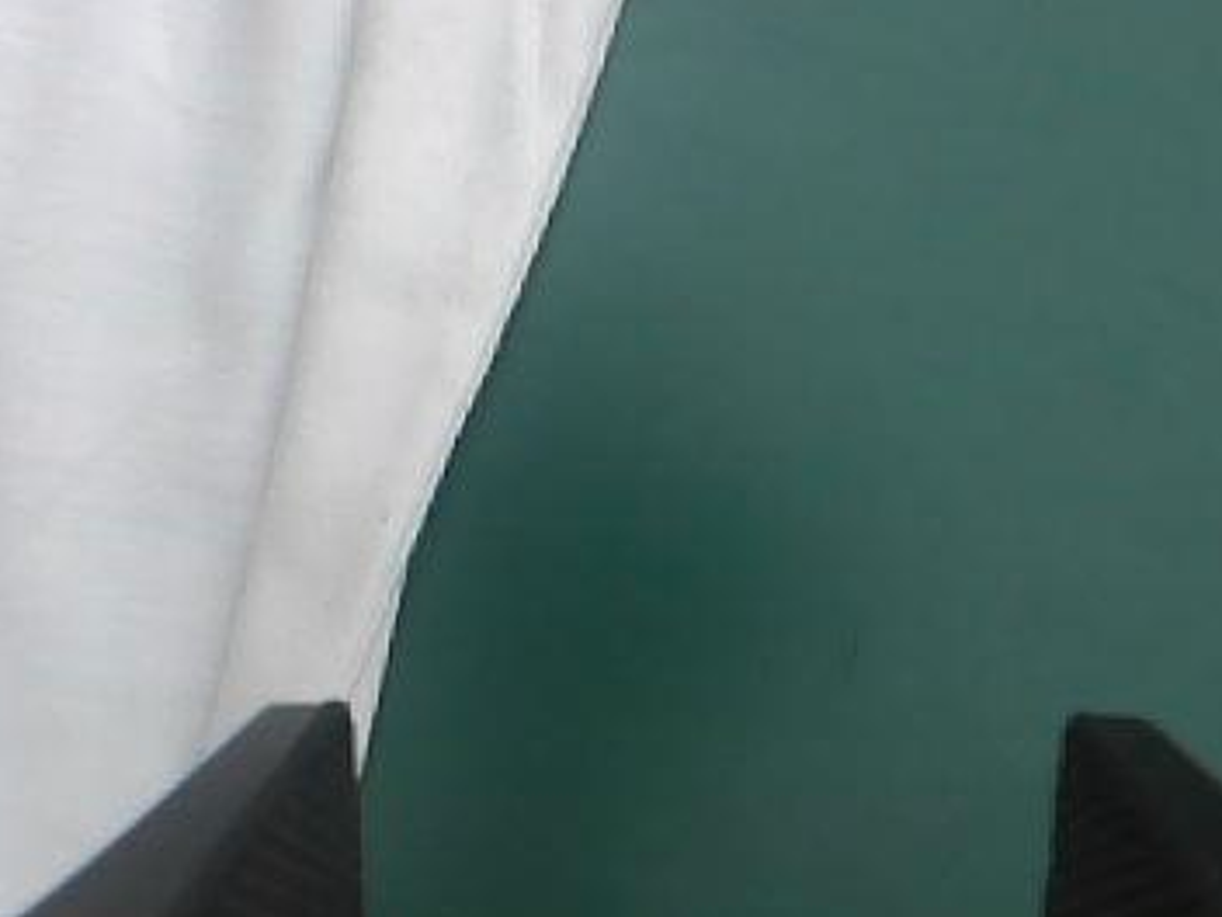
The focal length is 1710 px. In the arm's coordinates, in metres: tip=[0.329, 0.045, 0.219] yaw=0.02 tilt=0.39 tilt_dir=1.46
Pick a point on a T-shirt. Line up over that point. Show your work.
T-shirt: pixel (36, 258)
Spot straight below the gripper: (642, 621)
Offset right in the image ≈ -0.088 m
Offset up in the image ≈ 0.051 m
Image right, in the arm's axes = (cos(yaw), sin(yaw)) = (cos(0.02), sin(0.02)) = (1.000, 0.020)
Image up, in the arm's axes = (-sin(yaw), cos(yaw)) = (-0.020, 1.000)
Move = offset right × image right + offset up × image up = -0.088 × (1.000, 0.020) + 0.051 × (-0.020, 1.000) = (-0.089, 0.049) m
New position = tip + move = (0.329, 0.045) + (-0.089, 0.049) = (0.240, 0.094) m
Length of the move = √((-0.089)² + 0.049²) = 0.102 m
Already lined up (within 0.02 m)? 0.102 ≥ 0.02, so no
